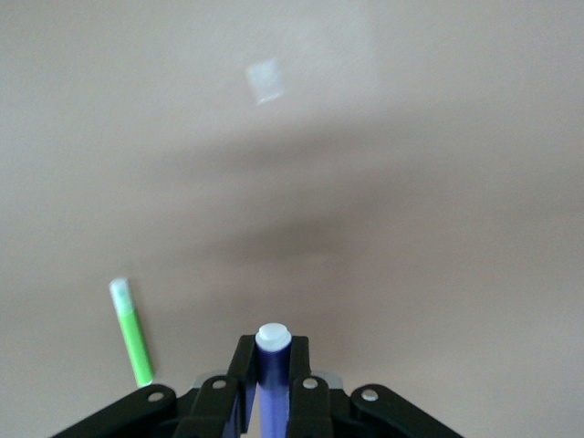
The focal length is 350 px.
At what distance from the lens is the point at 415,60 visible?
11.34 inches

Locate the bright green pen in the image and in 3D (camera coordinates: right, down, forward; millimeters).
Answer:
(133, 333), at (-171, 117, 372)

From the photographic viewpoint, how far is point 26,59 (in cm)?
28.6

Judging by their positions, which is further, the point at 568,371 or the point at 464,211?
the point at 568,371

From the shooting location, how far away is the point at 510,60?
0.946 feet

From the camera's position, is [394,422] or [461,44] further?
[461,44]

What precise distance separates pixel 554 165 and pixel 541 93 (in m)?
0.067

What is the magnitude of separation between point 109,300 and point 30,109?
0.192m

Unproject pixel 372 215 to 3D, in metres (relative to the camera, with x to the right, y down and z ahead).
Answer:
(0.074, -0.007, 0.335)

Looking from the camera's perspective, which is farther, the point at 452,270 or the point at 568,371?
the point at 568,371

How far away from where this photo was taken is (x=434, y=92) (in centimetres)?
29.7

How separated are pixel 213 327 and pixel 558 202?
0.363 metres

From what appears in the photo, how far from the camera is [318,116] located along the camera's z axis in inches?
11.94

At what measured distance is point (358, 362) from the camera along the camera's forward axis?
39.4 cm

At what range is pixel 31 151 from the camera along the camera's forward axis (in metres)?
0.312

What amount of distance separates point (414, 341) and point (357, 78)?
0.911 feet

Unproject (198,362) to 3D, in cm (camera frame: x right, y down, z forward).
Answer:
(-10.8, 15.6, 39.3)

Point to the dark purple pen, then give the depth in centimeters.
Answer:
[272,360], 14.4 centimeters

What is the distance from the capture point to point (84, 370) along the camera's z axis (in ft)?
1.300
